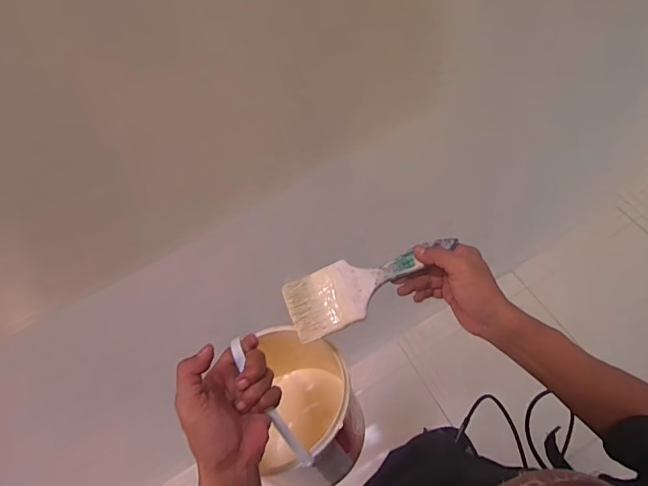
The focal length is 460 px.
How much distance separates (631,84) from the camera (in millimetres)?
1629

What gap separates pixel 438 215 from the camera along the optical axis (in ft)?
2.57

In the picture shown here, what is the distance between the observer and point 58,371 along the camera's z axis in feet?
5.57

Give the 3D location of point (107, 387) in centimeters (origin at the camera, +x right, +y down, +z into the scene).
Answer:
(-82.9, 55.8, 185.1)

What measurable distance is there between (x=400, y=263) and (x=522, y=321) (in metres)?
0.15

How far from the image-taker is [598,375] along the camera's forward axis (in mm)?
448

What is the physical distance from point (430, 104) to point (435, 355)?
3.228ft

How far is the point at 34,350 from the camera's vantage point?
1.57m

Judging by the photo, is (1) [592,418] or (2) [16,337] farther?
(2) [16,337]

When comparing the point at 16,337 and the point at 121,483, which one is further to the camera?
the point at 121,483

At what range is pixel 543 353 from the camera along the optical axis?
0.46m

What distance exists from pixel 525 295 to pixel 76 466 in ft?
5.66

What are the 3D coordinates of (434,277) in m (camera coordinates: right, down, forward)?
(0.134, 0.041, 0.541)

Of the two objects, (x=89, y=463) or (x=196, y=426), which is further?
(x=89, y=463)

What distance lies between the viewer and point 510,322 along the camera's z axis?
46.9 centimetres

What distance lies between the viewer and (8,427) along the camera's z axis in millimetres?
1548

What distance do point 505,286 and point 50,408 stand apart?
161.2 cm

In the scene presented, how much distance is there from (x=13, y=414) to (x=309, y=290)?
1499 millimetres

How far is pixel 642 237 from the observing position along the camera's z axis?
1.57 m

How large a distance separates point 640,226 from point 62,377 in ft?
7.06

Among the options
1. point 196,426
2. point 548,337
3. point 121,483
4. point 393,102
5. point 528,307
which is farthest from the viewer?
point 121,483

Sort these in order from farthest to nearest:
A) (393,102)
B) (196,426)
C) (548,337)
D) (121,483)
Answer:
(121,483) > (393,102) > (548,337) > (196,426)

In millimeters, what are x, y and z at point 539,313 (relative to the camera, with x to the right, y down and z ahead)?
(721, 234, 1463)
